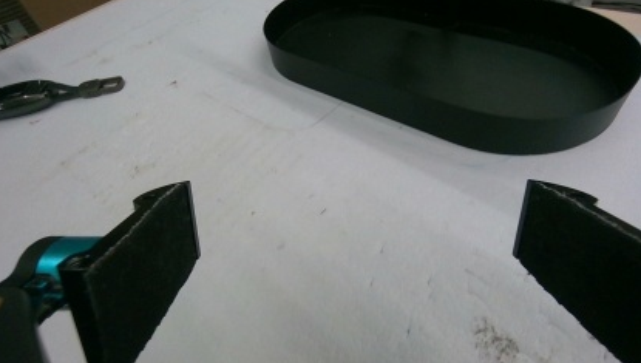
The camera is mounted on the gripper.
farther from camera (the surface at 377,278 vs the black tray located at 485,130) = black tray located at 485,130
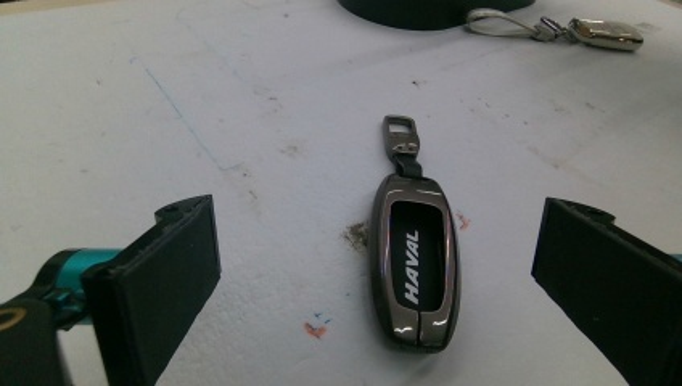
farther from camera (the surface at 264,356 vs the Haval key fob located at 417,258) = Haval key fob located at 417,258
